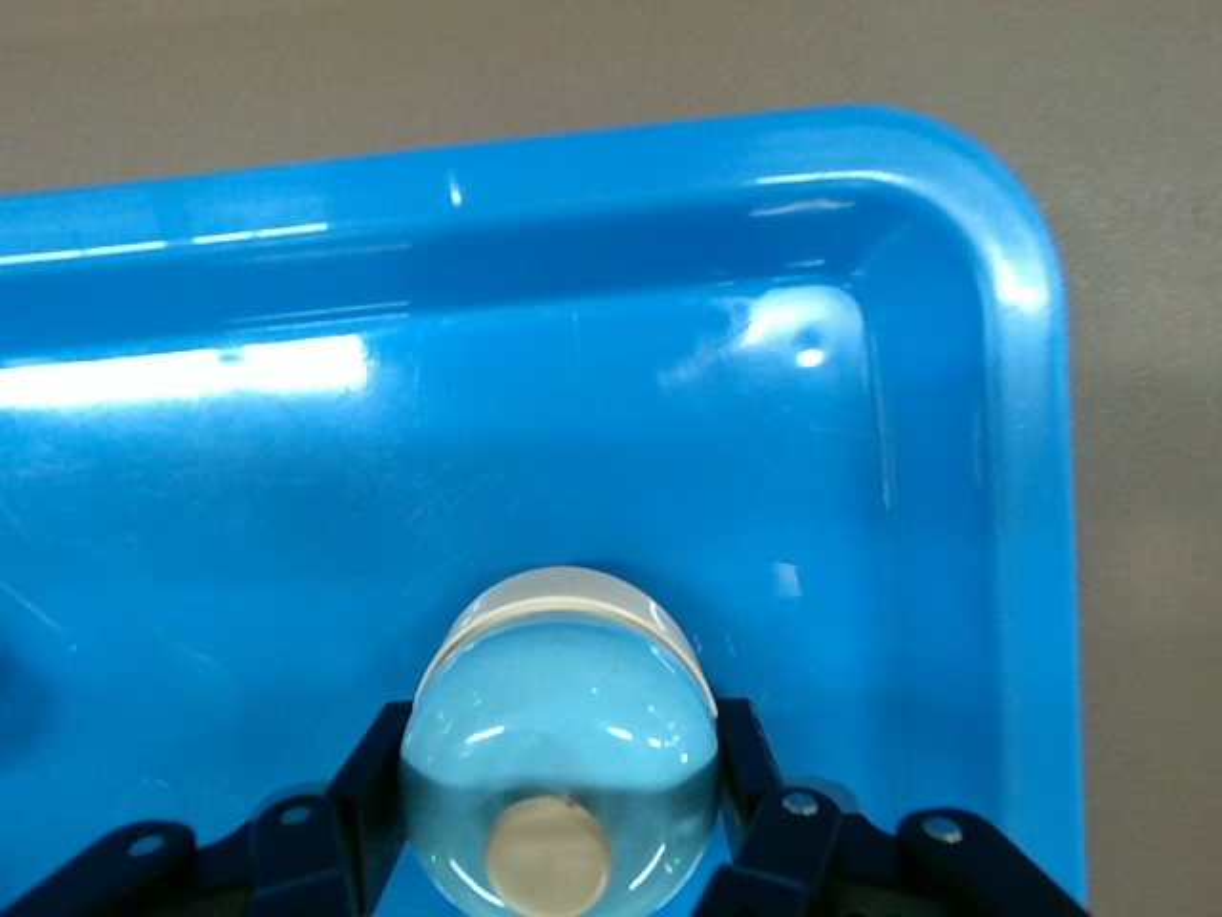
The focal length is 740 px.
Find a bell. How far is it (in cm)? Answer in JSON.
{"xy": [558, 755], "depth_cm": 11.7}
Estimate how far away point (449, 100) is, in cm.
15.7
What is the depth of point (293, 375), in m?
0.160
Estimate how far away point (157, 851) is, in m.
0.101
